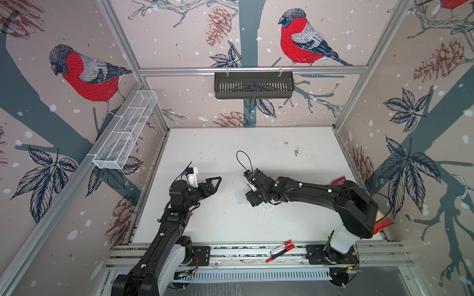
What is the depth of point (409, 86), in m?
0.718
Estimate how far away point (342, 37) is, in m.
0.858
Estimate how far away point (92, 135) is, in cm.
71.6
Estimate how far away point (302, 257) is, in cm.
75.4
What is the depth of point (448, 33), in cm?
57.0
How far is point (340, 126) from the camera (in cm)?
124.5
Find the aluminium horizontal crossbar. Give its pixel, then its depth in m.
(142, 72), 0.964 m
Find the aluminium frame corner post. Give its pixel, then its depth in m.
(111, 15), 0.760 m
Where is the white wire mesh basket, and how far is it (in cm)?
(116, 150), 72.9 cm
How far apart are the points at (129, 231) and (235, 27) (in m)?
1.103
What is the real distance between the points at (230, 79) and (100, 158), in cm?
67.7
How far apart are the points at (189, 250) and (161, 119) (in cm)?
85.7
